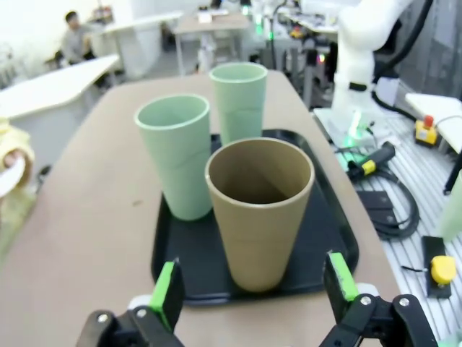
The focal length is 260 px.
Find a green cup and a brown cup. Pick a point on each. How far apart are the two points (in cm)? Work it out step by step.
Green cup: pixel (175, 146), depth ≈ 27.9 cm
Brown cup: pixel (260, 178), depth ≈ 26.1 cm
Difference across the image ≈ 9.6 cm
Depth difference = 27.9 - 26.1 = 1.8 cm
Total distance = √(difference across the image² + depth difference²) = √(9.6² + 1.8²) = 9.8 cm
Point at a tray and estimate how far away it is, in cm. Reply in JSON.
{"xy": [193, 241], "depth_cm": 34.8}
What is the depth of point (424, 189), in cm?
58.3
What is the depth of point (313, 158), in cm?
44.8
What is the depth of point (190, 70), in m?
3.398
